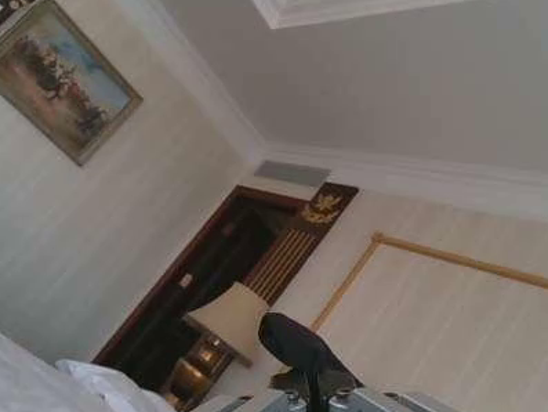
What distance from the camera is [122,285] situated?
3.764 m

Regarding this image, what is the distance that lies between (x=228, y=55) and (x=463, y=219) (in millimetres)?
1812

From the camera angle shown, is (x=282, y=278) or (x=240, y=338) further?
(x=282, y=278)

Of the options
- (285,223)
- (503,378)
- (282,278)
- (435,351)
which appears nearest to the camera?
(503,378)

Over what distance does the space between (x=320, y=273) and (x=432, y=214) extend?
0.677 m

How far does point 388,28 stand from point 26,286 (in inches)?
101.85

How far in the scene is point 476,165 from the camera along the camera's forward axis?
2859 mm

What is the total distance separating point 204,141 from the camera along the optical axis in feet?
13.136

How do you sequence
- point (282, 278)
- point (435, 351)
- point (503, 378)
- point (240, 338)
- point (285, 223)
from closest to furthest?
point (503, 378) < point (435, 351) < point (240, 338) < point (282, 278) < point (285, 223)

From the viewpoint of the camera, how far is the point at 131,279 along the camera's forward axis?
3803mm

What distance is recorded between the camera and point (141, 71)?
11.961 feet

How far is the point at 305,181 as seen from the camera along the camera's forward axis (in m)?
3.710

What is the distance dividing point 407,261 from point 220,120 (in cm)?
193.1

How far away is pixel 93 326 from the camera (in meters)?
3.676

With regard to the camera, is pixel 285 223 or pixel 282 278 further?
pixel 285 223

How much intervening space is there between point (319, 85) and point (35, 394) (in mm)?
2515

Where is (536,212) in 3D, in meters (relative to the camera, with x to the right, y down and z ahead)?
(1.210, 0.031, 2.496)

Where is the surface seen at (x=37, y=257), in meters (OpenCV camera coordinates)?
(-1.479, 0.328, 3.399)

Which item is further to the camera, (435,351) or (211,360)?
(211,360)

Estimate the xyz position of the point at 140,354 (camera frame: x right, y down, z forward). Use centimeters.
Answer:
(-94.3, 104.7, 375.9)

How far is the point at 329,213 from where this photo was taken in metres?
3.303

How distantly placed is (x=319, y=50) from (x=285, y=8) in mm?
305

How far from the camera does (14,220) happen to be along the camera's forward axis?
3.288 m
